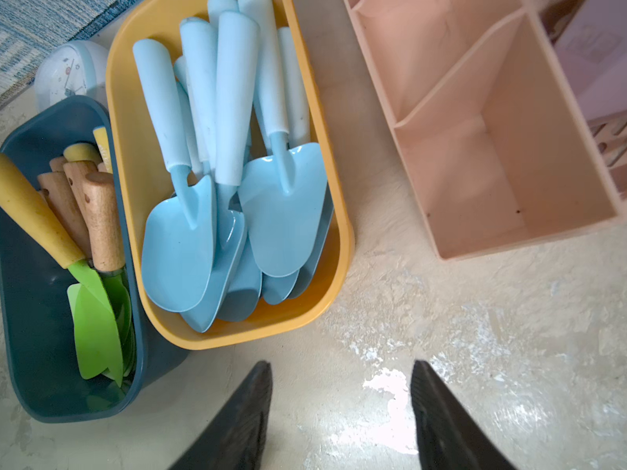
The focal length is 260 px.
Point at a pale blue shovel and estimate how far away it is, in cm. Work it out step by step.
Pixel: (182, 221)
Edges: (172, 66), (182, 310)
Span in pixels = √((182 - 172)² + (310 - 66)²) = 244 px
Physical span ≈ 19.0 cm
Distance = focal length × physical span / span in pixels = 260 × 19.0 / 244 = 20.2 cm
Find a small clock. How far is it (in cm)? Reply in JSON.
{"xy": [69, 74], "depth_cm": 28.4}
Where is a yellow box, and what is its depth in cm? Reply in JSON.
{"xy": [155, 18], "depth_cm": 20.9}
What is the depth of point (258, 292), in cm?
19.6
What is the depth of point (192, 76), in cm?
19.7
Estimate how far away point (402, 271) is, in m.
0.21
